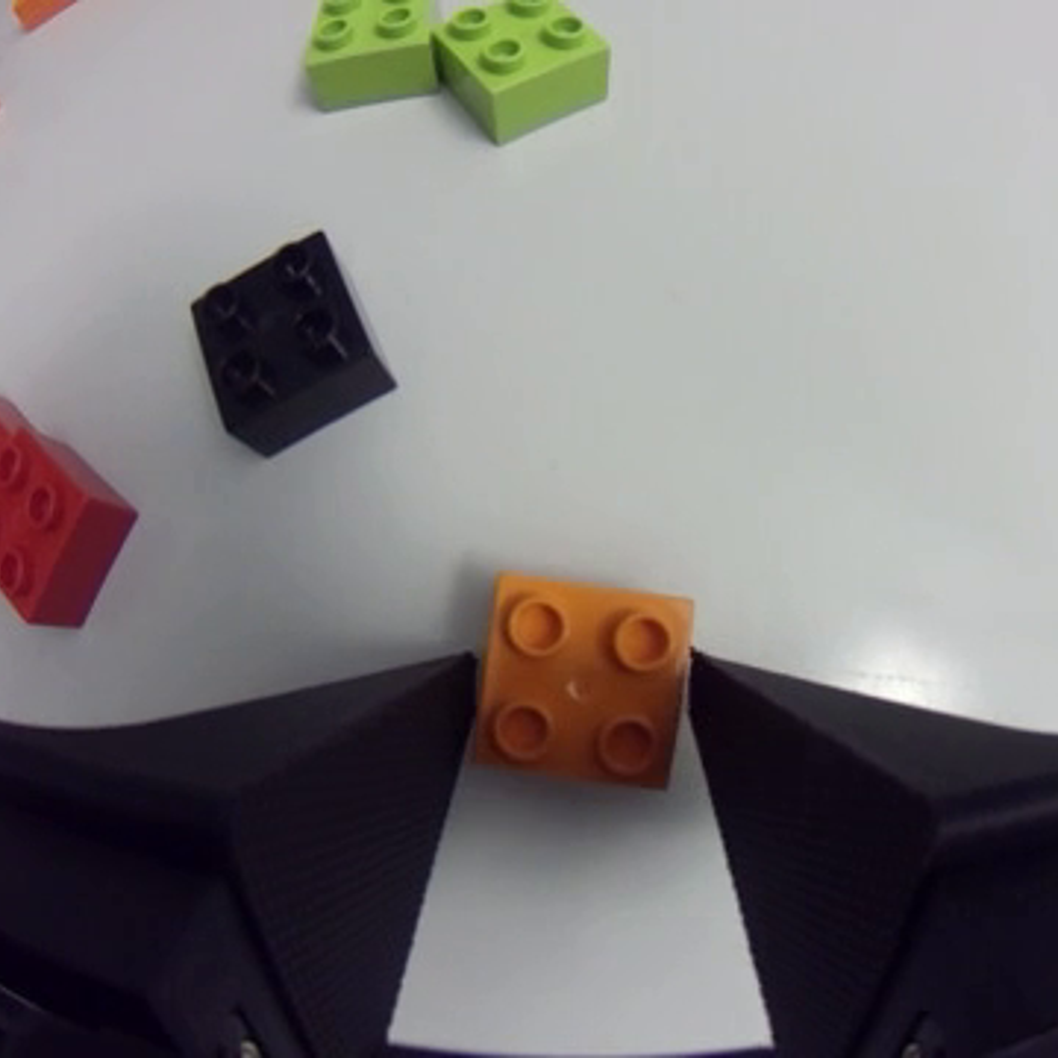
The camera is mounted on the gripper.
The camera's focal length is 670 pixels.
The answer for where the red brick @ (24, 504) is vertically in the image relative to the black brick @ (292, 342) is down.
The black brick @ (292, 342) lies, in relation to the small orange brick @ (592, 674), on the left side of it in the image.
Which way the red brick @ (24, 504) moves to reach the black brick @ (292, 342), left or right in the image: right.
Sliding the small orange brick @ (592, 674) over to the black brick @ (292, 342) would move it in the image in this vertical direction: up.
